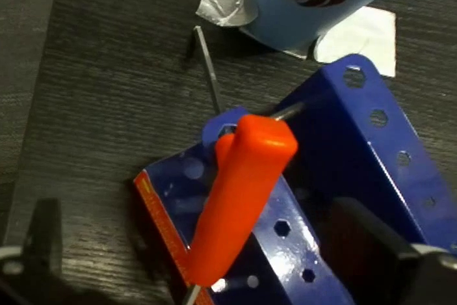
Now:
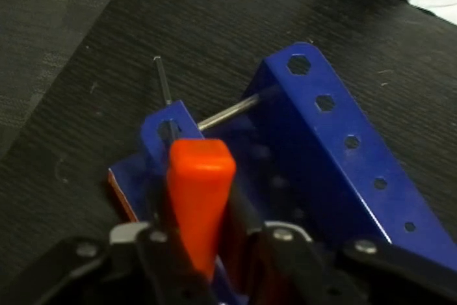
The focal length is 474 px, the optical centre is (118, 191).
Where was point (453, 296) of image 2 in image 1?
on the gripper
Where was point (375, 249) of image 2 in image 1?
on the gripper
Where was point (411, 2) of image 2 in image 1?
[318, 57]
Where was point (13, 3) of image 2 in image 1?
out of view
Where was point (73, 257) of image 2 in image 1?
on the gripper
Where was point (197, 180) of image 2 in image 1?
moved
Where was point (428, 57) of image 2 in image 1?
hidden
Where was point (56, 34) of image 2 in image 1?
out of view
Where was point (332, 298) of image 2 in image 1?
on the gripper
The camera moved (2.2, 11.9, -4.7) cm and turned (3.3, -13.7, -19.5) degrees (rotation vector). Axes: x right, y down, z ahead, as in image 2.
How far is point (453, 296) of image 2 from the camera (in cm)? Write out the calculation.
In image 1: it moves with the camera, so can't triangulate
Estimated depth: about 10.5 cm
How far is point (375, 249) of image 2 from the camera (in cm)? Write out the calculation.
In image 1: it moves with the camera, so can't triangulate
Estimated depth: about 12.4 cm
